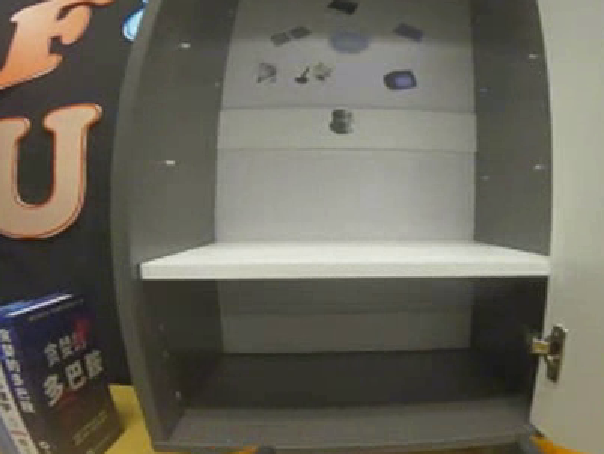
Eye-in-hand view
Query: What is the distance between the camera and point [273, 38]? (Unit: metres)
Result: 0.684 metres
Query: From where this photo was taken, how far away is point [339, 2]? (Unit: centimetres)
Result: 68.2 centimetres
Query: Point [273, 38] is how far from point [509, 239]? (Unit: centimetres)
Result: 46.6 centimetres
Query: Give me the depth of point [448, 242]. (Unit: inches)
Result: 26.7 inches
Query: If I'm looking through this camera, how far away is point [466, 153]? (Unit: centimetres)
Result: 68.4 centimetres
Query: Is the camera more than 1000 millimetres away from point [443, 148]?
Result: no
